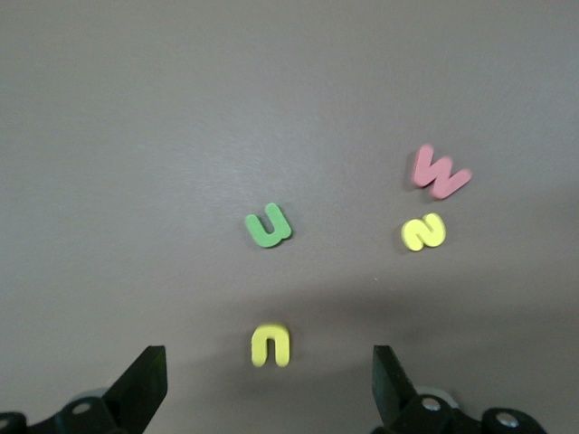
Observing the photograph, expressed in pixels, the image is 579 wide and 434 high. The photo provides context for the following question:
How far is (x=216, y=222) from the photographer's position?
22.6 centimetres

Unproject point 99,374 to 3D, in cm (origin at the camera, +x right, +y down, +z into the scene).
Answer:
(-12.4, 9.9, 22.4)

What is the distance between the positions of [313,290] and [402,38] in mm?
174

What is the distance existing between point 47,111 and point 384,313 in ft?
0.85

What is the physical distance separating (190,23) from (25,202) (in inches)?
6.36

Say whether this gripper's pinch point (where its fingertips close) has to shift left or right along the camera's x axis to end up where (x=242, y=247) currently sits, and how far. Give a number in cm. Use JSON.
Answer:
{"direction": "left", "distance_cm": 2.1}

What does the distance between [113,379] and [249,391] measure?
8.8 cm

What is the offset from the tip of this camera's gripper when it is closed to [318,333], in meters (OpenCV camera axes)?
(0.027, 0.009, 0.057)

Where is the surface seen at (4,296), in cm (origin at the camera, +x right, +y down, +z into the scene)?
(-18.9, 4.9, 22.8)

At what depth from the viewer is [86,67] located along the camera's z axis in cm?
23.2

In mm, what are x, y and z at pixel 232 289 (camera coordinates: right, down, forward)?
(-38, 44, 224)

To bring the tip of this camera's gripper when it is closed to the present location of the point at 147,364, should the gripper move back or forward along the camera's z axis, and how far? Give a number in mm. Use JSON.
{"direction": "back", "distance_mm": 33}

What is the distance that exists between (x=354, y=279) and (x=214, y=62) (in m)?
0.17

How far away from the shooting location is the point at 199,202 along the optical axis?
22.7 cm

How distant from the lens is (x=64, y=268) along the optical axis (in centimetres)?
22.8

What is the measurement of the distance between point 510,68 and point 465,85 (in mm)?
31

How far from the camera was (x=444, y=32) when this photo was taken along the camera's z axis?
0.743ft

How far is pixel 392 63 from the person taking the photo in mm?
227

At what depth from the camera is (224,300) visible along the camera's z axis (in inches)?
8.82

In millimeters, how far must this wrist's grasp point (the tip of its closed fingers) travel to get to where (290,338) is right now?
60

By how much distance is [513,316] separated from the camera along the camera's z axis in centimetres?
21.8

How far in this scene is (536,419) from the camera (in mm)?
215
